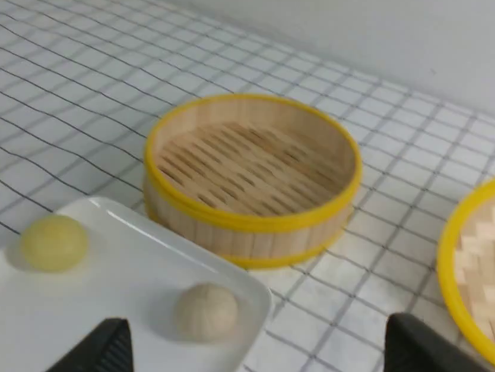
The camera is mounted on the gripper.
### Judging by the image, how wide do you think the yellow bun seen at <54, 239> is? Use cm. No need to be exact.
6

